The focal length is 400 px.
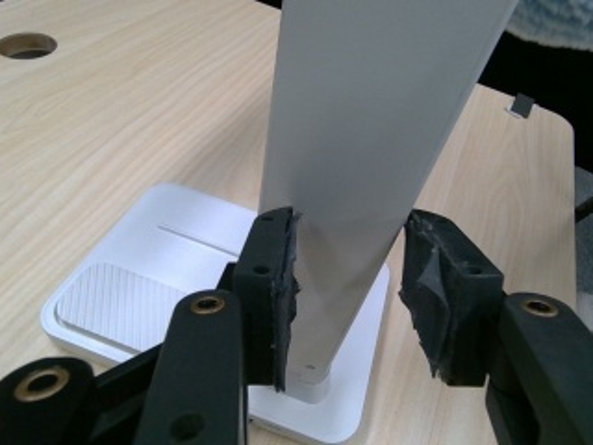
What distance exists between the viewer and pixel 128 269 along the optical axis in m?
0.249

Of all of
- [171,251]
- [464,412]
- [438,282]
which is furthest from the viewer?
[171,251]

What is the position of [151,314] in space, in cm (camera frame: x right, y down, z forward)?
(-8.1, 5.2, 23.0)

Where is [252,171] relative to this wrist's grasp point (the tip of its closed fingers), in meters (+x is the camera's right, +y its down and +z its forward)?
(-0.049, -0.048, 0.205)

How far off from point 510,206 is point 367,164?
28.7 cm

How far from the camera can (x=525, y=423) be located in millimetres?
64

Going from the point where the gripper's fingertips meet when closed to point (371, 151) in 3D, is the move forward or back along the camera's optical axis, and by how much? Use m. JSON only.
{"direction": "back", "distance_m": 0.024}

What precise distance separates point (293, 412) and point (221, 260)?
10.4 cm

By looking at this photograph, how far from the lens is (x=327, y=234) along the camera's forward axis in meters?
0.113

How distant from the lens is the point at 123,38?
0.419 metres

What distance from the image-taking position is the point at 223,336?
2.48 inches

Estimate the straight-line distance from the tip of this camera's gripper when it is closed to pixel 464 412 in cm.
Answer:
16.2

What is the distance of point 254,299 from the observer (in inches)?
2.93

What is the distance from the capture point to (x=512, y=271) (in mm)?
283

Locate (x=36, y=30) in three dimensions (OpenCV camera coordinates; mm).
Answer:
(-255, -189, 406)

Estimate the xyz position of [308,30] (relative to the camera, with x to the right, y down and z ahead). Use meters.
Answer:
(0.002, -0.037, 0.077)

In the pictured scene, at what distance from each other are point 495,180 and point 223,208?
0.236m

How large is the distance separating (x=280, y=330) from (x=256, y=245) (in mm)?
18

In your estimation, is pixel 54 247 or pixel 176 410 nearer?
pixel 176 410

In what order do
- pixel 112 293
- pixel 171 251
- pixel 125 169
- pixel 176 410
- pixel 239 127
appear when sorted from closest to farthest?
pixel 176 410 → pixel 112 293 → pixel 171 251 → pixel 125 169 → pixel 239 127

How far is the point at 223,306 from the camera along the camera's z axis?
0.232 ft

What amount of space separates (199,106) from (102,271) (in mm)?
178

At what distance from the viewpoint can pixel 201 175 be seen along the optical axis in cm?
30.8

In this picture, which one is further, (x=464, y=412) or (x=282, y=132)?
(x=464, y=412)

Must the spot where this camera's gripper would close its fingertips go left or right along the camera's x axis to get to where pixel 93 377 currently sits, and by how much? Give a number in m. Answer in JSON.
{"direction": "left", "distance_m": 0.045}

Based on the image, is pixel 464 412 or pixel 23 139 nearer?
pixel 464 412
